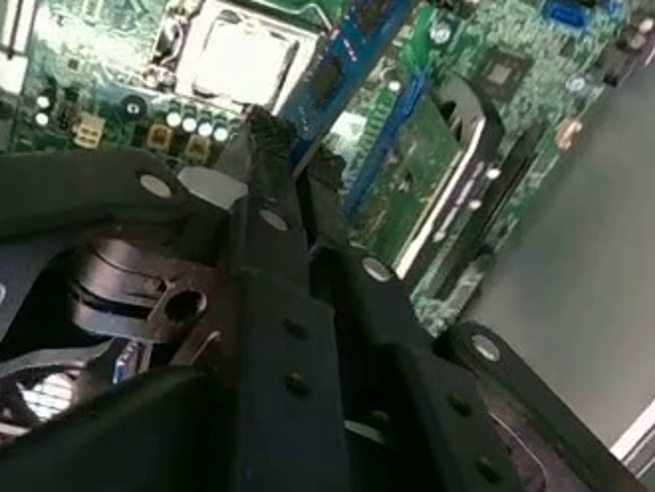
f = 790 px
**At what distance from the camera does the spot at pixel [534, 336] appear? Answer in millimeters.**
The depth is 370 millimeters.

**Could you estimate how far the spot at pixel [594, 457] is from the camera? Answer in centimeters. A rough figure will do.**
The camera is 11 centimeters from the spot at pixel [594, 457].

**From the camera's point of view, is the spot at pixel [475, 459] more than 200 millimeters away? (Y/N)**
N

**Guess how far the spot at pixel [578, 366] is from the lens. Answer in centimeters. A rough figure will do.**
Roughly 34 centimeters.

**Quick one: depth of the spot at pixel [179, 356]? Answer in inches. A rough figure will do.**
That's 4 inches.

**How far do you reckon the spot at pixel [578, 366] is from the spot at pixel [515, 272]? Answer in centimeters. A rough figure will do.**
Just about 7 centimeters.

